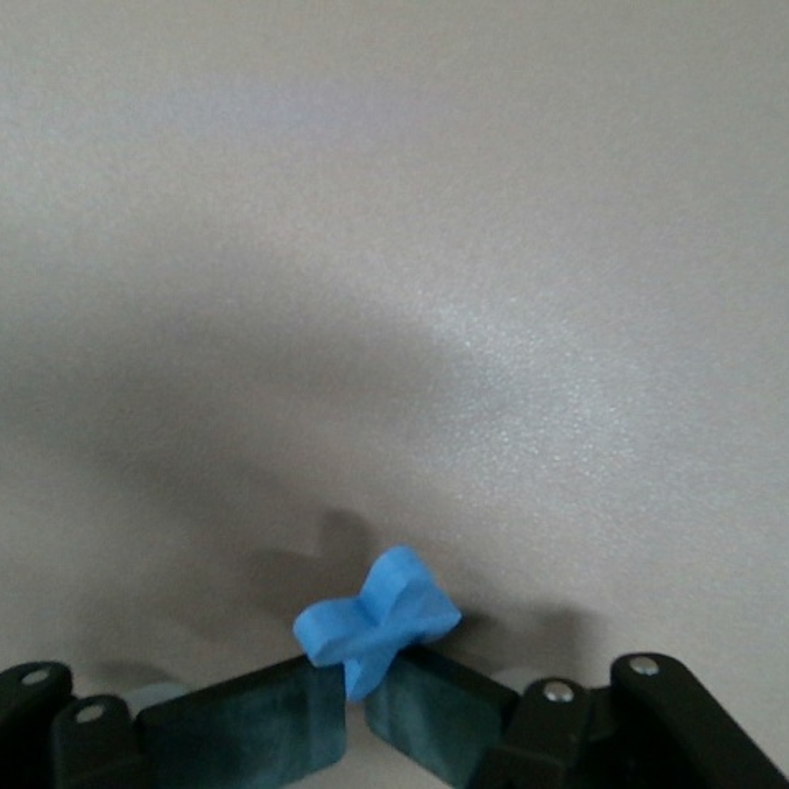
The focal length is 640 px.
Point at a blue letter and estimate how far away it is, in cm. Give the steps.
Position in the image: (375, 620)
Endpoints: (318, 666), (432, 578)
Size in the image = √((432 − 318)² + (666 − 578)²) = 144 px
Real size ≈ 2.7 cm
Depth = focal length × real size ÷ size in the image = 640 × 2.7 ÷ 144 = 12.0 cm
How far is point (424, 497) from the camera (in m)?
0.134
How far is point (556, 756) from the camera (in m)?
0.095
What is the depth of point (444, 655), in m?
0.136
